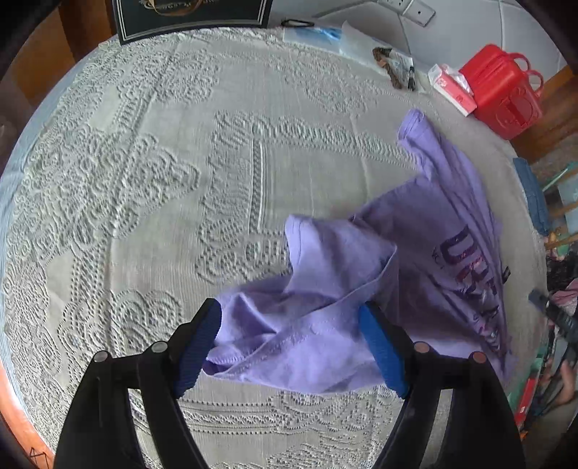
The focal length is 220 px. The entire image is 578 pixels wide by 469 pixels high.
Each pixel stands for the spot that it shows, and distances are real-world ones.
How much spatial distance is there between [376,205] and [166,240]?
0.189 m

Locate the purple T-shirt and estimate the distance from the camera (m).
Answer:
(426, 245), 0.206 m

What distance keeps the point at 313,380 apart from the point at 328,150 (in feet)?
0.660

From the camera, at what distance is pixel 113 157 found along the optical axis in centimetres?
15.7

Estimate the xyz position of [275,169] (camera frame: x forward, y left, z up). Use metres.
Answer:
(0.187, 0.012, 0.066)

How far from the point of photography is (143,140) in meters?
0.168

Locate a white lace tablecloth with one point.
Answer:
(152, 187)

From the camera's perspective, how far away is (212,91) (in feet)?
0.643

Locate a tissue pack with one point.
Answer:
(453, 88)

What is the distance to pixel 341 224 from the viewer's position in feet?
0.483

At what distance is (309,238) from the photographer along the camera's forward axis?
0.484 ft

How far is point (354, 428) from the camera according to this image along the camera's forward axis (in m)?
0.152

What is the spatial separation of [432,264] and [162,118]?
0.325 meters

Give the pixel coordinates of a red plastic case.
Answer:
(504, 90)

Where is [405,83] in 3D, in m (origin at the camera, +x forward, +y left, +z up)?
(0.285, -0.215, 0.294)

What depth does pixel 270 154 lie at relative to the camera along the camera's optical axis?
0.190 metres

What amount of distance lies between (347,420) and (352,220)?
0.190 meters

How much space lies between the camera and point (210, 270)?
160mm

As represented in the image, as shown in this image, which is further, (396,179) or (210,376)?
(396,179)

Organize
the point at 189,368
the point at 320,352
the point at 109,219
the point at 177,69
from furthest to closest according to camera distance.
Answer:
the point at 177,69
the point at 109,219
the point at 320,352
the point at 189,368

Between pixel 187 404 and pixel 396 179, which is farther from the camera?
pixel 396 179
